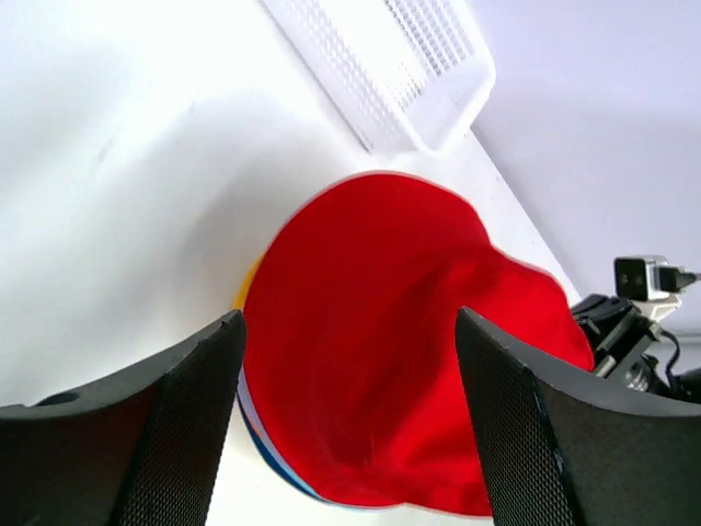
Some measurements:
The axial distance from the jaws to the red hat is 2.2 in.
